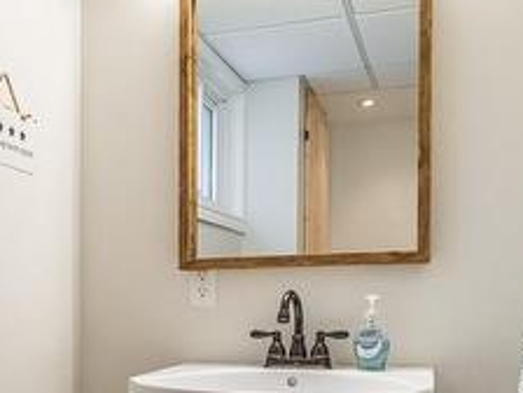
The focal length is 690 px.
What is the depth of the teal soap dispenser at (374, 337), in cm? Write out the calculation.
Edge pixels: (371, 295), (371, 370)
True size ≈ 18.7 cm
Size in the image = 370 - 295 = 75 px
Distance from the camera = focal length · true size / size in the image = 690 · 18.7 / 75 = 172.0 cm
